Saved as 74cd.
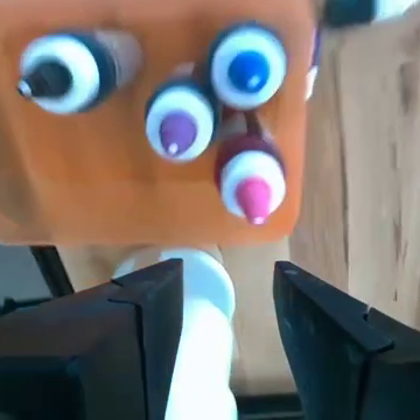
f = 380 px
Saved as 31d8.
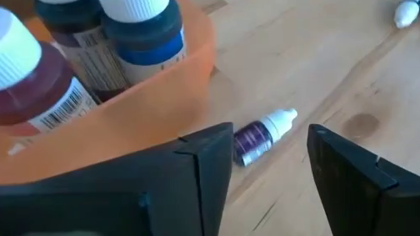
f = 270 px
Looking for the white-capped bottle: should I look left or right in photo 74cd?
left
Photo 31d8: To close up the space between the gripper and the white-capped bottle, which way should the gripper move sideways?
right
